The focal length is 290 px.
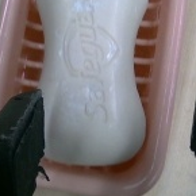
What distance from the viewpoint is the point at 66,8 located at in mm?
118

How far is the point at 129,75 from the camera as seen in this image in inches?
4.78

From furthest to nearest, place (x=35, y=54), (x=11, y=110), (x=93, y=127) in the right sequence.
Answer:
(x=35, y=54) → (x=93, y=127) → (x=11, y=110)

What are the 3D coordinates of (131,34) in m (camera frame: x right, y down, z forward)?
(0.014, -0.027, 0.124)

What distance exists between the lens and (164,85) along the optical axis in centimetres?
13.1

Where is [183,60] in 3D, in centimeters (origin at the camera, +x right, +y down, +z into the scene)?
(4.7, -2.1, 16.4)

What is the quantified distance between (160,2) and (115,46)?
0.045 meters

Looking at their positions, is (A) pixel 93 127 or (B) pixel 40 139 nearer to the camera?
(B) pixel 40 139

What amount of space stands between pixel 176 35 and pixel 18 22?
7.5cm

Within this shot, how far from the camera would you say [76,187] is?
12.8 centimetres

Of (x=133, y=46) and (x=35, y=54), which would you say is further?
(x=35, y=54)

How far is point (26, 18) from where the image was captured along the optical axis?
0.477ft

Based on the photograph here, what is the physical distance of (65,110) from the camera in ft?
0.379

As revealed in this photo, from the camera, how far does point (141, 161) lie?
0.430 ft

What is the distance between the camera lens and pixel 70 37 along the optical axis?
0.386 feet

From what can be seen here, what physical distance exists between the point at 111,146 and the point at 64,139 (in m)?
0.019
